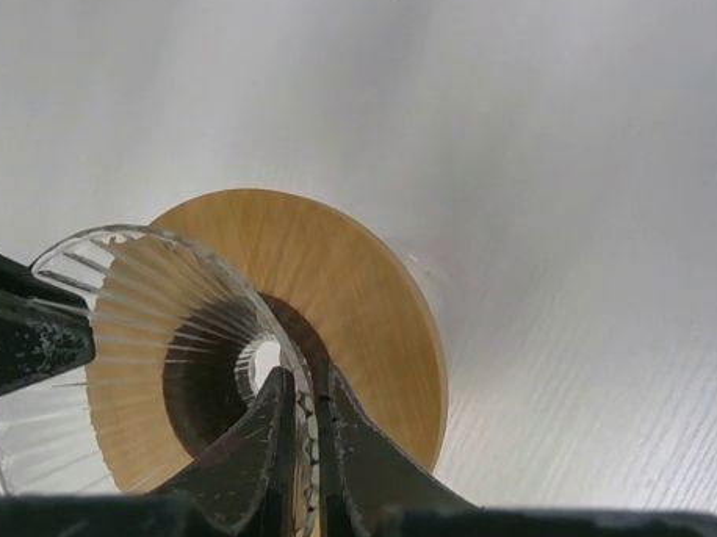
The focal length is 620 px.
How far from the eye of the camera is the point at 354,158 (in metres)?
0.318

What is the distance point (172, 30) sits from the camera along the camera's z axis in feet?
1.152

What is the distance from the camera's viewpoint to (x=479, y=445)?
0.299 meters

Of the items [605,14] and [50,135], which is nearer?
[605,14]

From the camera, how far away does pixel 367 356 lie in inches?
6.41

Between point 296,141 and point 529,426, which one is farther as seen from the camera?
point 296,141

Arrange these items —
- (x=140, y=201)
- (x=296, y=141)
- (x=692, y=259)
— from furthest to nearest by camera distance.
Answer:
(x=140, y=201) > (x=296, y=141) > (x=692, y=259)

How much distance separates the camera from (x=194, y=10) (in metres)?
0.346

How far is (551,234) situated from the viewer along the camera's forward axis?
0.945 feet

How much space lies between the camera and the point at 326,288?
16.7cm

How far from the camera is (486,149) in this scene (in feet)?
0.974

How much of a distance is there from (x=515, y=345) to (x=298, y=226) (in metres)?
0.160

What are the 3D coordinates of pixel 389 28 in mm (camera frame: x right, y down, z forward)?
(15, -119, 311)

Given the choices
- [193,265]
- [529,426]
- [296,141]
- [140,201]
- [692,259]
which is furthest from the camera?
[140,201]

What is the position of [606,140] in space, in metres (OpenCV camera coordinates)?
(0.110, -0.057, 0.280)

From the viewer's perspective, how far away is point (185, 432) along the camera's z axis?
0.187 metres

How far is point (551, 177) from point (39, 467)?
0.783 feet

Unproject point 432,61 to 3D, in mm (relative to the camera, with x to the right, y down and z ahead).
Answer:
(36, -100, 304)

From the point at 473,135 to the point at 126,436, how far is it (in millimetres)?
205

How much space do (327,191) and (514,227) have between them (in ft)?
0.315

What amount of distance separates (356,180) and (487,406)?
13.0cm

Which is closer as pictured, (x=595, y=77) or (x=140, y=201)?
(x=595, y=77)

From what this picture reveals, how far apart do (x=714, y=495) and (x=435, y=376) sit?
7.34 inches
